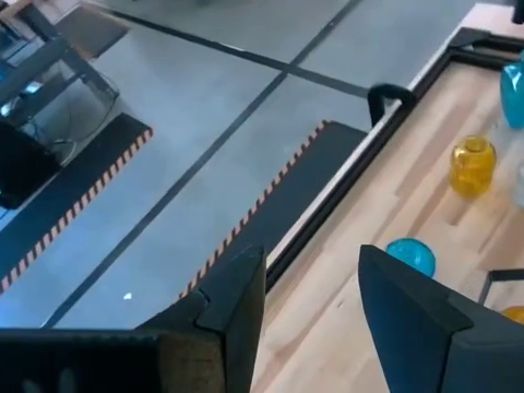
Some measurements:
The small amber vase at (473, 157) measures 0.059 m across.
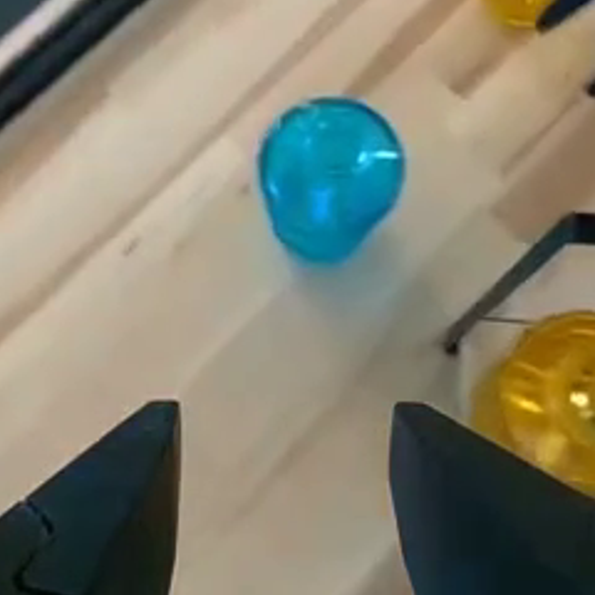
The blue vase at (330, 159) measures 0.074 m across.
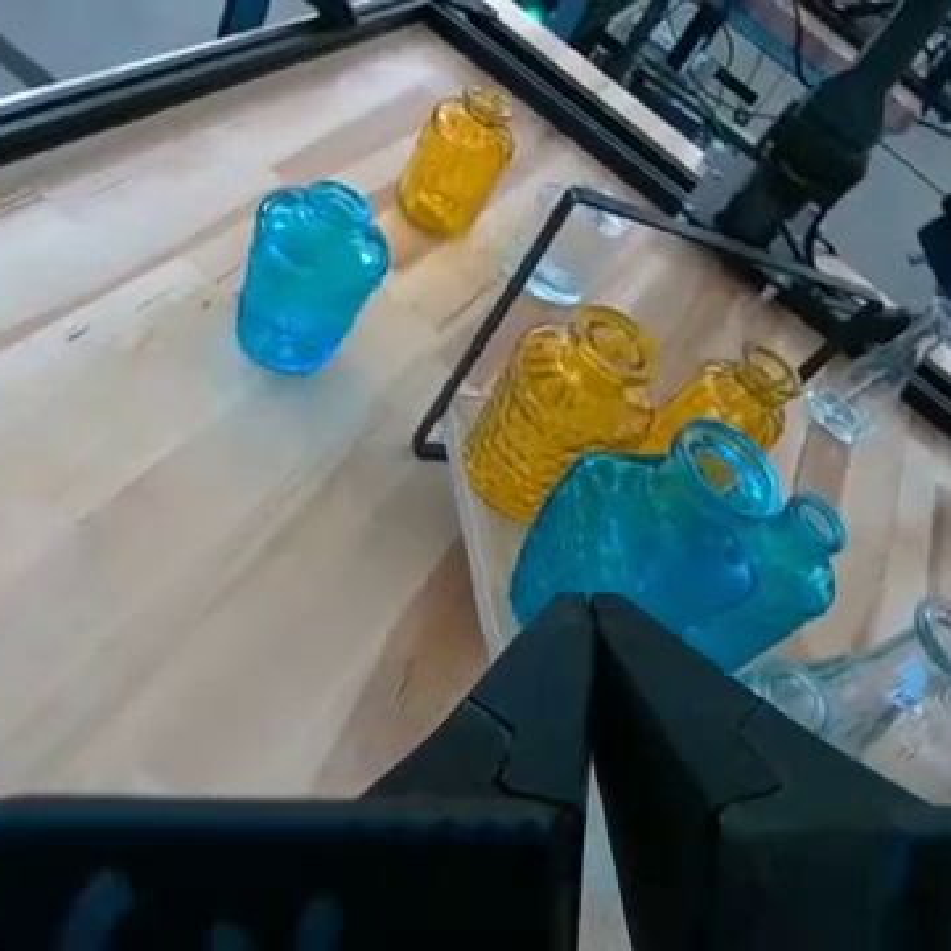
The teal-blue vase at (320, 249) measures 0.062 m across.
